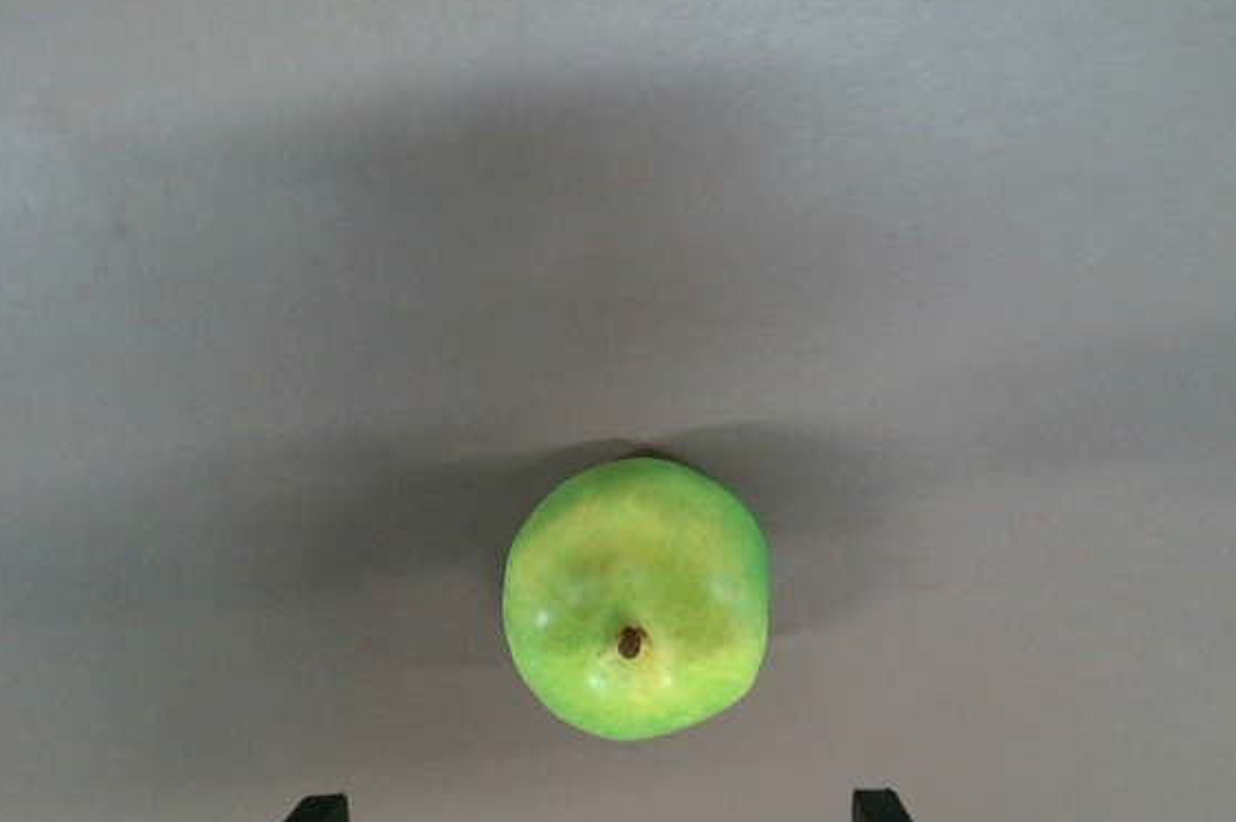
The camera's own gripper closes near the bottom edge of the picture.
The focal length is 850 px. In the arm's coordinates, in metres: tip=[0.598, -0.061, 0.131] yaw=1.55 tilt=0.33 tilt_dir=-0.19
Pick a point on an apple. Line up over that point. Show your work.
Apple: pixel (636, 592)
Where the gripper would land: (629, 608)
Offset right in the image ~ 0.001 m
Offset up in the image ~ 0.004 m
Image right, in the arm's axes = (cos(yaw), sin(yaw)) = (cos(1.55), sin(1.55)) = (0.021, 1.000)
Image up, in the arm's axes = (-sin(yaw), cos(yaw)) = (-1.000, 0.021)
Move = offset right * image right + offset up * image up = 0.001 * (0.021, 1.000) + 0.004 * (-1.000, 0.021) = (-0.004, 0.001) m
Goal = tip + move = (0.598, -0.061) + (-0.004, 0.001) = (0.594, -0.060) m
Length of the move = sqrt((-0.004)**2 + 0.001**2) = 0.004 m
Lined up before the move (within 0.02 m)? 0.004 < 0.02, so yes
